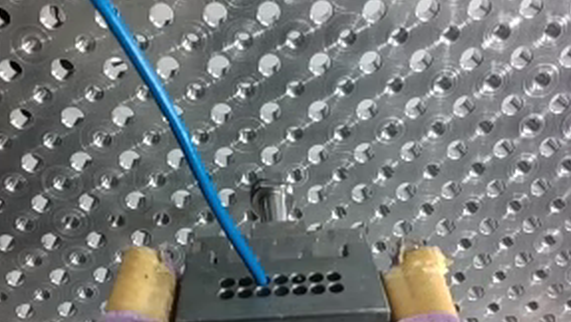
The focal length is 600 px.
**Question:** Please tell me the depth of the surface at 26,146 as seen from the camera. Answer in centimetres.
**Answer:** 24.5 cm.

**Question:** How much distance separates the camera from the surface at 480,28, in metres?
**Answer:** 0.235 m.

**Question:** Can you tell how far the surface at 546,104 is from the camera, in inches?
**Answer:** 9.9 in.

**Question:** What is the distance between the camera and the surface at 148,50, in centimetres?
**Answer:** 23.0 cm.

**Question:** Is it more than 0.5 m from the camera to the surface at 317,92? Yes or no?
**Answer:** No.

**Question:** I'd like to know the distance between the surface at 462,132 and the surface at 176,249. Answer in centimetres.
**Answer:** 13.7 cm.

